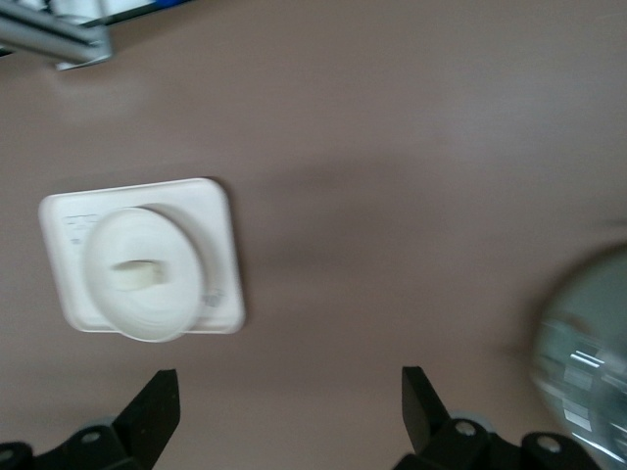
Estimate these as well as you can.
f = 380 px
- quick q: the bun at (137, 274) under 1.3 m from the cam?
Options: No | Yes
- Yes
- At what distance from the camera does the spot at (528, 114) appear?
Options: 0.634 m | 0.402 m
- 0.402 m
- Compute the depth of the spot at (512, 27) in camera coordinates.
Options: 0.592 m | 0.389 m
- 0.389 m
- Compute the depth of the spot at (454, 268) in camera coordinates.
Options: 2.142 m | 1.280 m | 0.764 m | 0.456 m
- 0.456 m
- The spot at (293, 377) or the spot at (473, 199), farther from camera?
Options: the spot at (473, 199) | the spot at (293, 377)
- the spot at (293, 377)
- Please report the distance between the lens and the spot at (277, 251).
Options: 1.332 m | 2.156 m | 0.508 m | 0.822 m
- 0.508 m
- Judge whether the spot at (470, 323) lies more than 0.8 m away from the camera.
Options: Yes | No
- No
